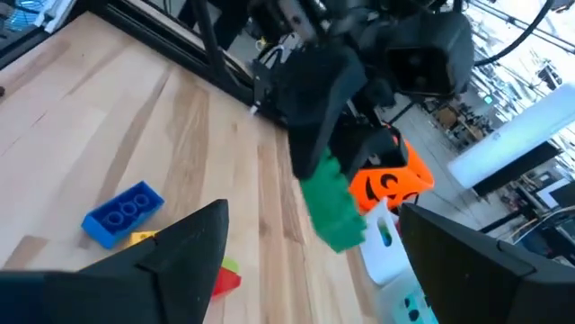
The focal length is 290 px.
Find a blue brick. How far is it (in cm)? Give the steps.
Position in the image: (110, 221)
Edges: (112, 199), (134, 228)
Apparent size = √((134 − 112)² + (228 − 199)²) = 36 px
Real size ≈ 3.3 cm
Distance = focal length × real size ÷ apparent size = 290 × 3.3 ÷ 36 = 26.6 cm
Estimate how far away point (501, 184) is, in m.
4.34
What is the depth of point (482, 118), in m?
4.55
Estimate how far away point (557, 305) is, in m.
0.05
